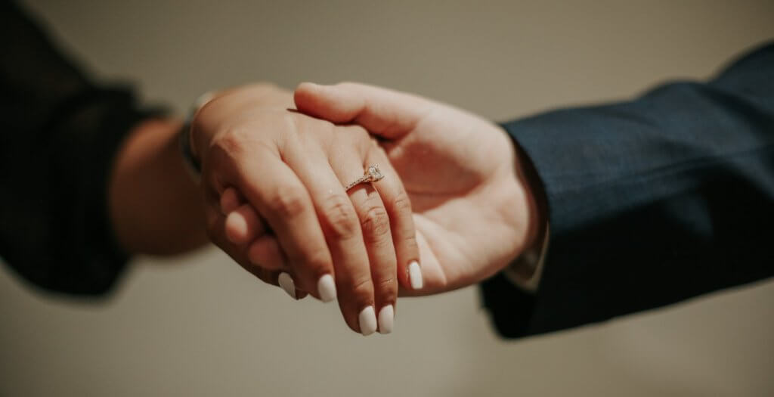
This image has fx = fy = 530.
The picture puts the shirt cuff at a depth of 25.1 cm.
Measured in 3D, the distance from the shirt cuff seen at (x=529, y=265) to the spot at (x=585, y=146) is 6.1 cm.
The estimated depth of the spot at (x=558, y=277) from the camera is 23.6 cm.
